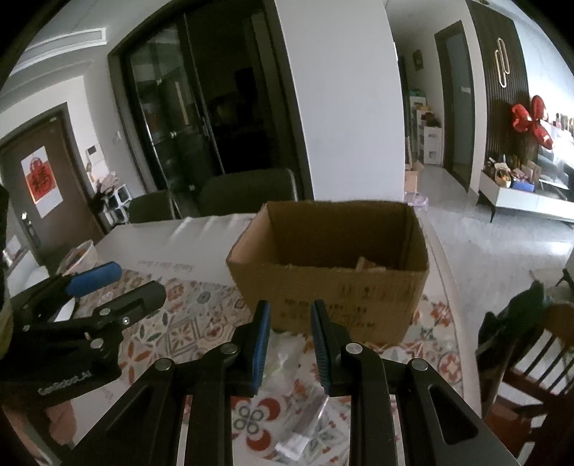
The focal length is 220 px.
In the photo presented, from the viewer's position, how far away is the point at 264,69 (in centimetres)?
109.4

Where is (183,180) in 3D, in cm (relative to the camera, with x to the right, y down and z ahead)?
(-96.2, -59.2, 175.5)

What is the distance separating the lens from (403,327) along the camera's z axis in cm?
24.3

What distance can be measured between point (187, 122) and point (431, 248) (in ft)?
5.780

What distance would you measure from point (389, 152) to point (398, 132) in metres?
0.139

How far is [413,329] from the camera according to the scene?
28.8cm

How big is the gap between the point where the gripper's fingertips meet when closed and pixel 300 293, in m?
0.127

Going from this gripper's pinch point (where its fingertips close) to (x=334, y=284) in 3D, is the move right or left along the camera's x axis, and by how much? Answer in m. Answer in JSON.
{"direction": "right", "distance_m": 0.045}

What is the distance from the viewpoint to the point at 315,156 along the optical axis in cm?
126.3

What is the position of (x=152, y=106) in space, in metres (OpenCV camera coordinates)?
(-1.167, -1.187, 1.318)

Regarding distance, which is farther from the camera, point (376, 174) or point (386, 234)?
point (376, 174)

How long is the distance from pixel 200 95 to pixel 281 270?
1.619 m

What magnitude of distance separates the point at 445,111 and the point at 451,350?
133.29 inches

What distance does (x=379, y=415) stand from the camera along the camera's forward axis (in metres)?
0.044

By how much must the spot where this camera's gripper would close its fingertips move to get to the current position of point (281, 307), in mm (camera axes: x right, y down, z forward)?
(-13, 45, 159)

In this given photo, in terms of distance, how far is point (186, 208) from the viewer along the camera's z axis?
1939 millimetres

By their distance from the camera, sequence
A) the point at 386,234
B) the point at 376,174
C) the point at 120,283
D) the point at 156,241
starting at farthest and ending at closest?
the point at 376,174 > the point at 156,241 > the point at 120,283 > the point at 386,234

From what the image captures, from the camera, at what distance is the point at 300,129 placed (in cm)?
117.5

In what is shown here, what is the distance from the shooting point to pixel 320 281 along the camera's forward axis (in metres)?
0.230

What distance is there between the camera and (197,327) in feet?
1.218

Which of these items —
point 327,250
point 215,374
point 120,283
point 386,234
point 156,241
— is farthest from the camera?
point 156,241

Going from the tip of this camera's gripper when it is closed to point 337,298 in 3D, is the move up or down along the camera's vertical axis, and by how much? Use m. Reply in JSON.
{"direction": "down", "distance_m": 0.022}

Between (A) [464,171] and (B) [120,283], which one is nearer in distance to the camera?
(B) [120,283]

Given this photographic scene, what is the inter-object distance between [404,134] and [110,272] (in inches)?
54.32

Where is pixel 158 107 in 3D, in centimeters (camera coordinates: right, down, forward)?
(-110.2, -116.1, 132.1)

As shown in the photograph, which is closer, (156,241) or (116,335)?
(116,335)

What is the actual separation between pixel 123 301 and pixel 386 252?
1.179 feet
